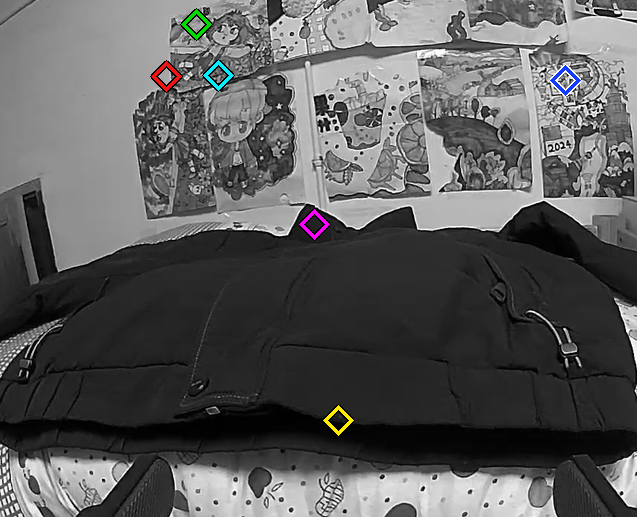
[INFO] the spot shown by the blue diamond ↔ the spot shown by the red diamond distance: 41.5 inches
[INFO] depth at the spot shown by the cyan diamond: 45.0 inches
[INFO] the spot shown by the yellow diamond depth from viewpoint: 8.1 inches
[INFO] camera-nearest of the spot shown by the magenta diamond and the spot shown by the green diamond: the spot shown by the magenta diamond
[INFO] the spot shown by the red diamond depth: 46.7 inches
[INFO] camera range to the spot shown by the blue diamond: 36.2 inches
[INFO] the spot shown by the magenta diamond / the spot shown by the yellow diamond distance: 23.5 inches
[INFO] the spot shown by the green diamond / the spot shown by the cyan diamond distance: 7.5 inches
